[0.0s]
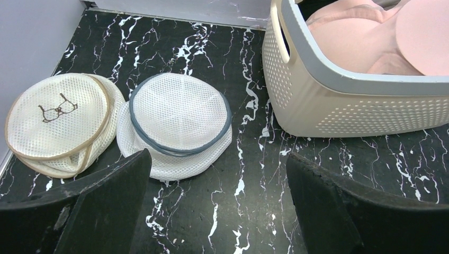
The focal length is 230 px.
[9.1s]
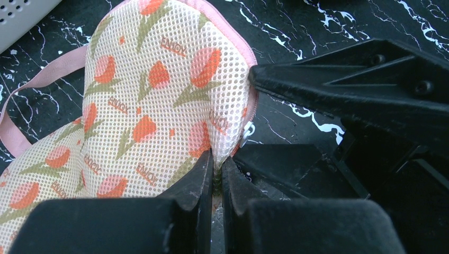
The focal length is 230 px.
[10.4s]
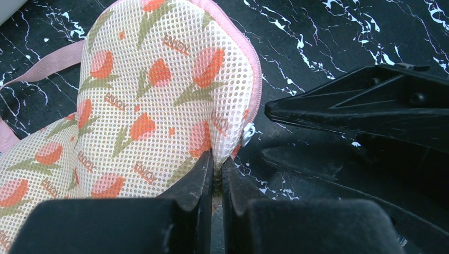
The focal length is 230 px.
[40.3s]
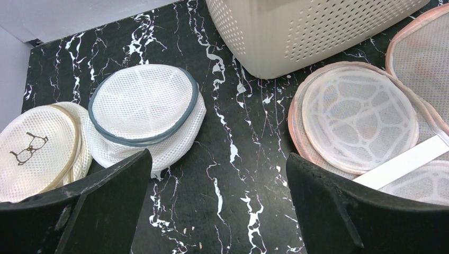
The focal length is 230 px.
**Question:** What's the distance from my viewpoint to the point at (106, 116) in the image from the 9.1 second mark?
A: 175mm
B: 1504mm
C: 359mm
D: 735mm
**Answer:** A

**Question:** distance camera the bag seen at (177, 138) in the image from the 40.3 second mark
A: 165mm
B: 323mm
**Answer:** B

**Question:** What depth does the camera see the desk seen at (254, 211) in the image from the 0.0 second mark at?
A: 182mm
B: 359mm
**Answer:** B

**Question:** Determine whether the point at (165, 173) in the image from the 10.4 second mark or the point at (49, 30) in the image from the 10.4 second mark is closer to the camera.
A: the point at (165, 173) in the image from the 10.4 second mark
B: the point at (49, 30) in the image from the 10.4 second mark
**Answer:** A

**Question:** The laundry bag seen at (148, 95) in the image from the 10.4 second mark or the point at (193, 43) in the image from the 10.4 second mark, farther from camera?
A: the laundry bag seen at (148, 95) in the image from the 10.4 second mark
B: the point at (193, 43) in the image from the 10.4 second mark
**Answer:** A

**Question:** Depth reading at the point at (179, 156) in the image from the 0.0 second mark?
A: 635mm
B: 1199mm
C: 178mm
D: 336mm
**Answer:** D

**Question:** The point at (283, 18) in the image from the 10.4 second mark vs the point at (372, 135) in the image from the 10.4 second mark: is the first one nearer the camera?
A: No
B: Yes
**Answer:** A

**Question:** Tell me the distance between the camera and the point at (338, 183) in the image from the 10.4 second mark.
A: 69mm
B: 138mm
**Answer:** B

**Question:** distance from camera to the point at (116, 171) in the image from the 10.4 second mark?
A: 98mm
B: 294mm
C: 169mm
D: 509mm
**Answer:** C

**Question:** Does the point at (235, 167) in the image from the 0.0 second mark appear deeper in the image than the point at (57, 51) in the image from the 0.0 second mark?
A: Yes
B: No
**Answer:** B

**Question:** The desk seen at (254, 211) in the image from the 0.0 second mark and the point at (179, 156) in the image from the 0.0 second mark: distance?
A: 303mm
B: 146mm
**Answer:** B

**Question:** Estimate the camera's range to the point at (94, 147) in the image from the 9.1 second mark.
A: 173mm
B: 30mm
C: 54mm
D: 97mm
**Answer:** A

